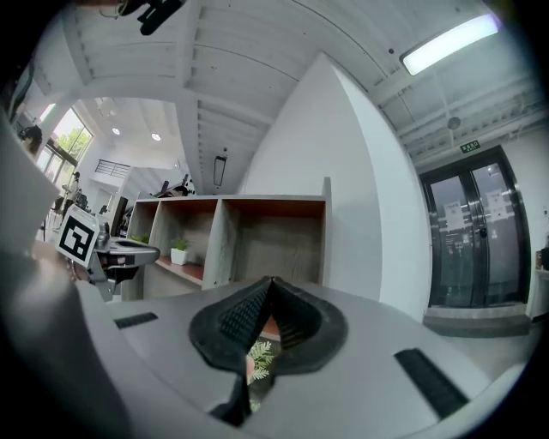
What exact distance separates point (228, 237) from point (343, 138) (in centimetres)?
50.1

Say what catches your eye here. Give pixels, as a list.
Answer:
- green leaf [259,356]

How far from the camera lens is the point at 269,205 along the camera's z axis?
304 millimetres

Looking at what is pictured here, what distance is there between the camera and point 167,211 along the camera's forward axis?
414 millimetres

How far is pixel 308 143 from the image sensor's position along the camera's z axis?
1.986 feet

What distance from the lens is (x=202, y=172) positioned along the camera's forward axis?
3.04m

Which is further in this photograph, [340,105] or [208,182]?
[208,182]

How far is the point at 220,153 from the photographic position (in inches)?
92.22

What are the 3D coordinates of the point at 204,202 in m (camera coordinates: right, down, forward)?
(-0.207, -0.040, 0.351)

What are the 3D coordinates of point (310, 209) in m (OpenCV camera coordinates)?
(0.083, -0.016, 0.295)

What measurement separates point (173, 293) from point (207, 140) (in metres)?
2.51

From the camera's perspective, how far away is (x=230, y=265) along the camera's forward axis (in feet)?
1.14

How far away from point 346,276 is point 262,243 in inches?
9.82

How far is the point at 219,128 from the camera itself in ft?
5.84

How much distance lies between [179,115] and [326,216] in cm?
235.2

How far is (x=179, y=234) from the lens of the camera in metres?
0.47

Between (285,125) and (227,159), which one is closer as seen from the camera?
(285,125)
